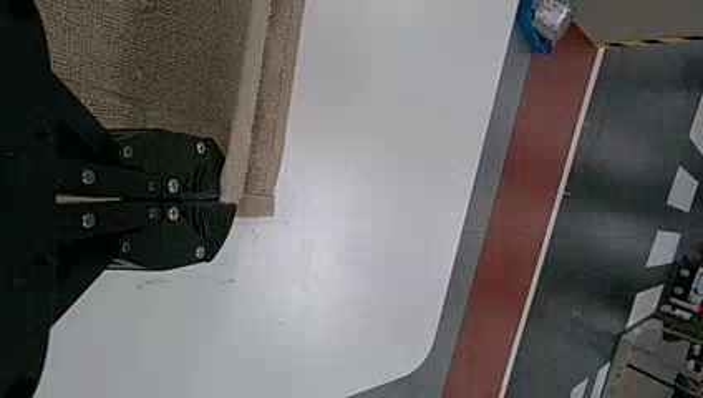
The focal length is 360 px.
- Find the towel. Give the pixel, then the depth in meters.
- column 166, row 75, 0.197 meters
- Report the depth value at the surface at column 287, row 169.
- 0.259 meters
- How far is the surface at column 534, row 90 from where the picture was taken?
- 2.027 meters
